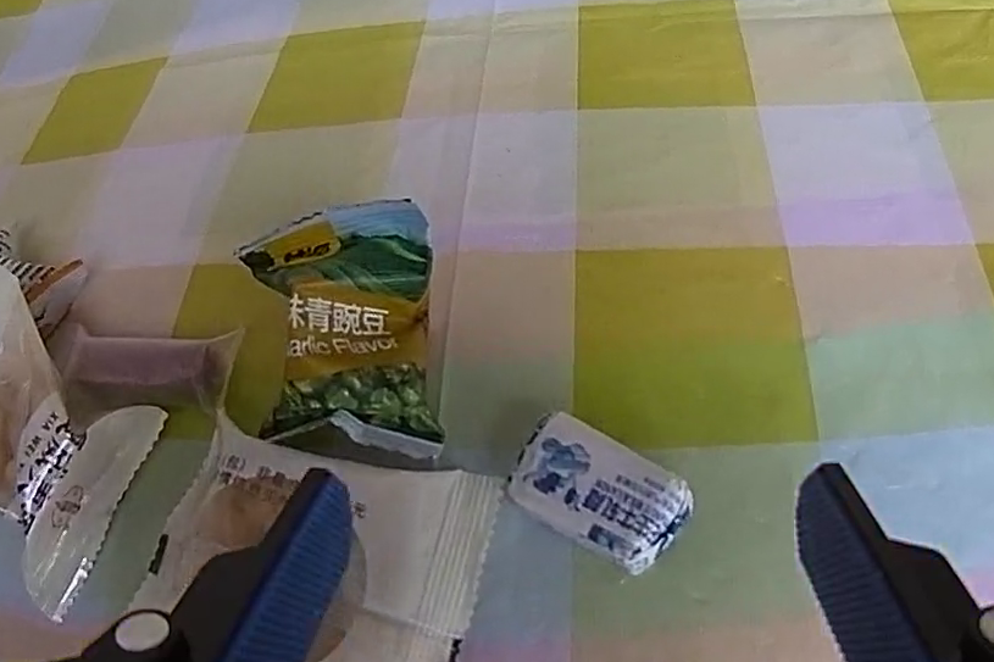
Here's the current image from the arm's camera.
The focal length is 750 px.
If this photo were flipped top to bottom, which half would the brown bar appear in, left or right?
Left.
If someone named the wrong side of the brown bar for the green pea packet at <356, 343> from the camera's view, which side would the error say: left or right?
Left.
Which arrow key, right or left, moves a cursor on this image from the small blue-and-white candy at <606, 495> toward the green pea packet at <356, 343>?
Left.
